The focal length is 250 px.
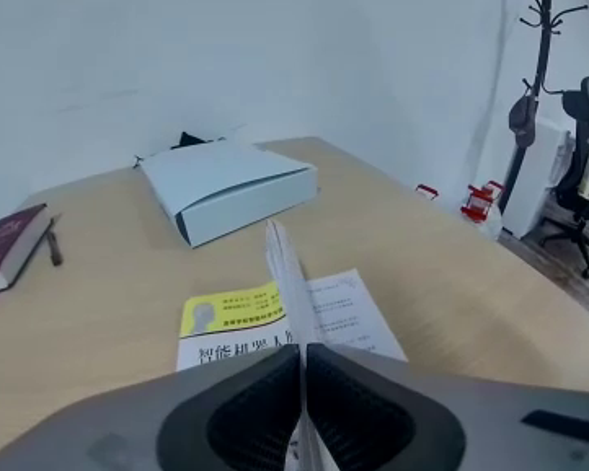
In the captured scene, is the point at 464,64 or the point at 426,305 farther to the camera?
the point at 464,64

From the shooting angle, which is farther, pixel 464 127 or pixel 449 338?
pixel 464 127

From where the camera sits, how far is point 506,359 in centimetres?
17.6

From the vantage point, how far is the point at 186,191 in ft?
1.06

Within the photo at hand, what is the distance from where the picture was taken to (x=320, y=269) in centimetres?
29.1

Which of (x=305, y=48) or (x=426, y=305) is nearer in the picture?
(x=426, y=305)

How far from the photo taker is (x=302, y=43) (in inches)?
24.96

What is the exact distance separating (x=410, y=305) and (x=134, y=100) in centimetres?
79.7

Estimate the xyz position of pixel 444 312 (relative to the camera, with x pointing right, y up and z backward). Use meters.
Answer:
(0.156, -0.081, -0.230)

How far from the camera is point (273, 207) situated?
38.8 cm

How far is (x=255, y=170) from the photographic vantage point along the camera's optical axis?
1.244ft

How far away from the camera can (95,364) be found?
18.6 centimetres

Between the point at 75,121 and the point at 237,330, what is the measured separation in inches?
30.24

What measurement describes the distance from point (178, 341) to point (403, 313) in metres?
0.22

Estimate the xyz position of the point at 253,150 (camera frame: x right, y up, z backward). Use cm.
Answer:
(-8.6, 17.8, -49.6)

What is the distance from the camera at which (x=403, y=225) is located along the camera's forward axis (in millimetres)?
363

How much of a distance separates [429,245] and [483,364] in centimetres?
17.7

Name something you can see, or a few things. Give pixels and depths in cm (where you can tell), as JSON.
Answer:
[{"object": "book", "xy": [349, 305], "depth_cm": 23.2}, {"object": "thin cover", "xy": [297, 297]}, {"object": "coat stand", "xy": [542, 49]}]
